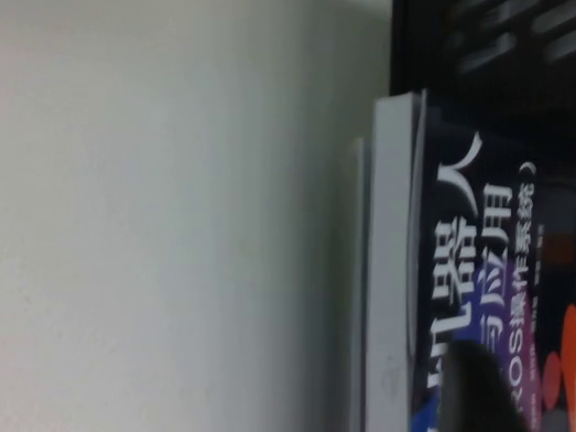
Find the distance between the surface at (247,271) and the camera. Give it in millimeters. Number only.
266
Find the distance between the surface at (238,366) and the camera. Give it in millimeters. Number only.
260
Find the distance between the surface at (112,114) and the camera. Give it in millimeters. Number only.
228
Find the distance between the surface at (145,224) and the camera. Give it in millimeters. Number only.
236
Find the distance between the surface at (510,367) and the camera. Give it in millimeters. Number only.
285
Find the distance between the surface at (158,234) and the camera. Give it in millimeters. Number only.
239
